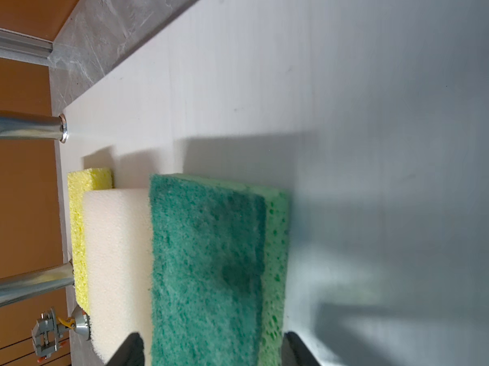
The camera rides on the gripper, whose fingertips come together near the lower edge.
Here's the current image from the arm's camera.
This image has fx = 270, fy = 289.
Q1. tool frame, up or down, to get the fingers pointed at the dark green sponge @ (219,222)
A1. up

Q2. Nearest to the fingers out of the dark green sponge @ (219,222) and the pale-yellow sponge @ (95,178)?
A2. dark green sponge

